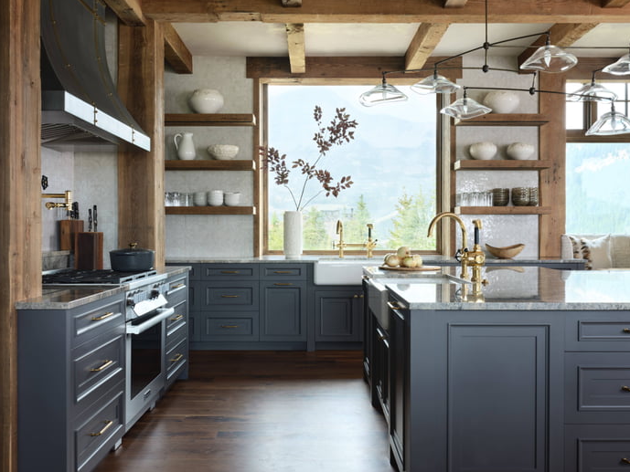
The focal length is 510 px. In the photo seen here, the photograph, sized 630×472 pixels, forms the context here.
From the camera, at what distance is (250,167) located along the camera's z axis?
5.04 m

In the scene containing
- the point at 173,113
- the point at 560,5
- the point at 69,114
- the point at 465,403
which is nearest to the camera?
the point at 465,403

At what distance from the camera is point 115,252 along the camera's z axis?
309cm

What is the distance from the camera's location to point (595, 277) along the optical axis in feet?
9.60

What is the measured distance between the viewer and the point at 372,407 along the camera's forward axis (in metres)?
3.24

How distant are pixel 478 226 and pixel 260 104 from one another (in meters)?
3.00

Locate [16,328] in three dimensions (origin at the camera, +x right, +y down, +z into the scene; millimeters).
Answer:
(-1251, 388, 2126)

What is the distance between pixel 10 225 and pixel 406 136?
424 cm

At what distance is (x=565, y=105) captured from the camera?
208 inches

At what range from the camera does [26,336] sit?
2115mm

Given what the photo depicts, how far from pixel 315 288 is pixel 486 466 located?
2887 mm

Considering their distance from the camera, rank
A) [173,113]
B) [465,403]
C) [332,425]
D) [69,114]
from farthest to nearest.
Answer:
[173,113], [332,425], [69,114], [465,403]

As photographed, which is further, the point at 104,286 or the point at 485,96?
the point at 485,96

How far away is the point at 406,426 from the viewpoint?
6.61 feet

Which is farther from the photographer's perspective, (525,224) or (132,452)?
(525,224)

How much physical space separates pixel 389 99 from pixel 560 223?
9.74ft

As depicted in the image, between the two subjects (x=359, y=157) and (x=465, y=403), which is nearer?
(x=465, y=403)

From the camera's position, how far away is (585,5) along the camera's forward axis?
12.3 ft

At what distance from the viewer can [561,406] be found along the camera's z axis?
192 centimetres

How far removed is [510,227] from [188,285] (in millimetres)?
3291

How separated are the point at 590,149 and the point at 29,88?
536 centimetres

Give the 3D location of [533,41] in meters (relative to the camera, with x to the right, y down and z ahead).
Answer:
(2.11, -1.88, 4.89)

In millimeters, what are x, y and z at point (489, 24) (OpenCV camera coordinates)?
(1487, -1807, 4310)
